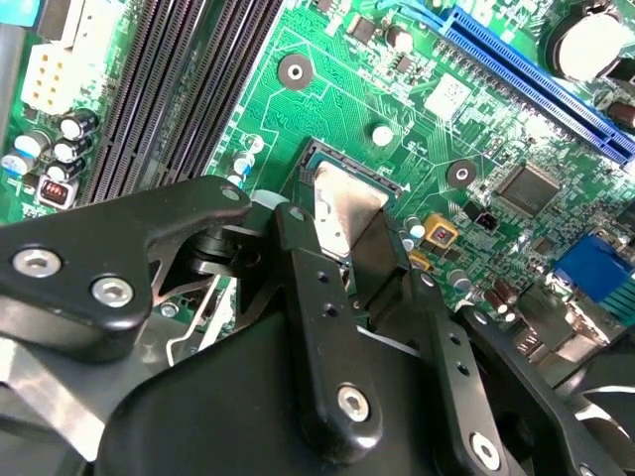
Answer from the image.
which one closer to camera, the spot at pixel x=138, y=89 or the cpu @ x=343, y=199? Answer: The spot at pixel x=138, y=89 is nearer the lens.
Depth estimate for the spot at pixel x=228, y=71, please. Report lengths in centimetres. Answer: Depth: 12.7 cm.
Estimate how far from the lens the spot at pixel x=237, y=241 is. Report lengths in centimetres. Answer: About 10.8 cm.
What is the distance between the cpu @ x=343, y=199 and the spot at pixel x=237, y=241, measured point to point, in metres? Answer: Best guess: 0.055 m.
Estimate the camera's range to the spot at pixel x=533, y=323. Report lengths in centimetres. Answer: Estimated at 17.4 cm.
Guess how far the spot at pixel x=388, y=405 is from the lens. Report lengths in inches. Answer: 3.0 in.
